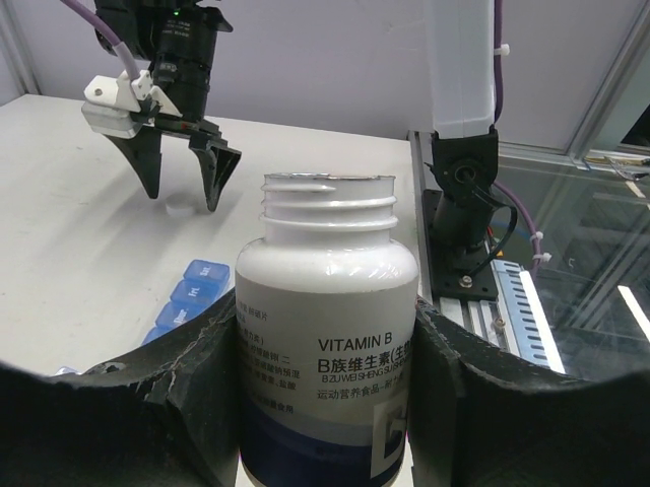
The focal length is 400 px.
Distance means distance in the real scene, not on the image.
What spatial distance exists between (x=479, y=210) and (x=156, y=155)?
1.228 feet

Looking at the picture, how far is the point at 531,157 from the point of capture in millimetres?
683

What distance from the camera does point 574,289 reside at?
44.2 cm

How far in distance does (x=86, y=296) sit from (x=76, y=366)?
79 millimetres

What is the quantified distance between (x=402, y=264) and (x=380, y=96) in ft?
2.189

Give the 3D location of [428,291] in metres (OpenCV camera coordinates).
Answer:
(0.109, 0.047, 0.423)

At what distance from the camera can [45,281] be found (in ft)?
1.273

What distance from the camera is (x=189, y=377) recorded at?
77 mm

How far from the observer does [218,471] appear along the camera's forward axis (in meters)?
0.098

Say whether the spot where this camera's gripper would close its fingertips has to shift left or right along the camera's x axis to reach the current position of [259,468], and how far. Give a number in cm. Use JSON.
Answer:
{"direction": "left", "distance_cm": 1.7}

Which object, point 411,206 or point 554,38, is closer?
point 411,206

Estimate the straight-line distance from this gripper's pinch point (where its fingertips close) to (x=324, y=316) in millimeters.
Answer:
61

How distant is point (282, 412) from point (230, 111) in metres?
0.732

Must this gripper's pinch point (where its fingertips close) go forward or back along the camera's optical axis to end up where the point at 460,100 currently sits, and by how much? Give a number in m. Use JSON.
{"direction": "forward", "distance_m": 0.209}

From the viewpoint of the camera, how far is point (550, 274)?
1.502 ft

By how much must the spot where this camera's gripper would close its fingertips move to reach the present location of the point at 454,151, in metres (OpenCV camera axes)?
(0.125, -0.111, 0.236)

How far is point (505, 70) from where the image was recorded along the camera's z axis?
644 millimetres

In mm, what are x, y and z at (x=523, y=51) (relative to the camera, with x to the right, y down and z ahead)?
(313, -310, 622)

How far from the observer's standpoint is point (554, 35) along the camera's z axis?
60.3 centimetres

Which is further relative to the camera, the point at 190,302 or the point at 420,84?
the point at 420,84

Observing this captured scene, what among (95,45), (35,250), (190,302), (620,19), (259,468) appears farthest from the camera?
(95,45)

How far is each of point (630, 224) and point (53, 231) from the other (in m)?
0.740

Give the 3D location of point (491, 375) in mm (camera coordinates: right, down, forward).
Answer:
(28, 22, 68)

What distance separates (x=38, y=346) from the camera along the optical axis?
33.4 centimetres

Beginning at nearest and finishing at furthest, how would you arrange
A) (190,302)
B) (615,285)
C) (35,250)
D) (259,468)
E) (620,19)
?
(259,468) → (190,302) → (35,250) → (615,285) → (620,19)

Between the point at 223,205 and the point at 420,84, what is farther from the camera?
the point at 420,84

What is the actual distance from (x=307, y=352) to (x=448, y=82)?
332 millimetres
